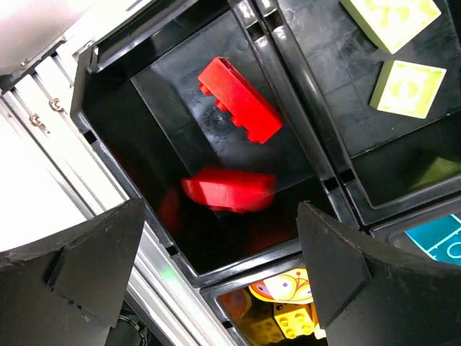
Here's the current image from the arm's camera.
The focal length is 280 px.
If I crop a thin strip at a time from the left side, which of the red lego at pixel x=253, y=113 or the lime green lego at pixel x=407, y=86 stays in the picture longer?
the lime green lego
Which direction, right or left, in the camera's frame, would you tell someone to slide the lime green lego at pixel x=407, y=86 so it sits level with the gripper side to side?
left
